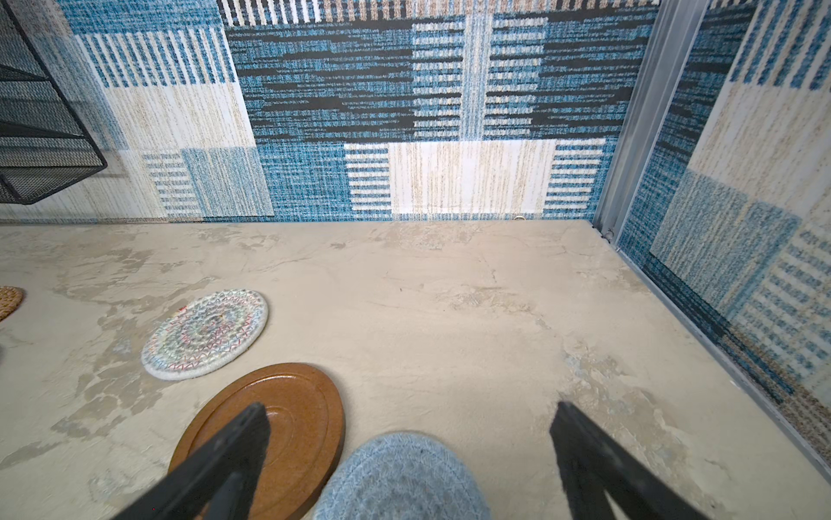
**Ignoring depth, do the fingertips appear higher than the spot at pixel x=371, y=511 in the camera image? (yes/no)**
Yes.

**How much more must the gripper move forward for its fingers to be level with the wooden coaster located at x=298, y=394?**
9.4 cm.

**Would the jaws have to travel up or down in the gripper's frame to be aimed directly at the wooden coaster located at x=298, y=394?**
Down.

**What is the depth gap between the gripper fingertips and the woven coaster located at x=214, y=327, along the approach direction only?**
16.7 cm.

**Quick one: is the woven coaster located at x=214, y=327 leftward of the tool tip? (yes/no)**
Yes.

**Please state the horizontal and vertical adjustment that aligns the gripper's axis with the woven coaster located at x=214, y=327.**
Left by 18.9 cm, then down by 10.1 cm.

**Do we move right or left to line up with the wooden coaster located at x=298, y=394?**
Left.

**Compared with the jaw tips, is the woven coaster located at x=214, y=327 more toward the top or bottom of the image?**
Top.

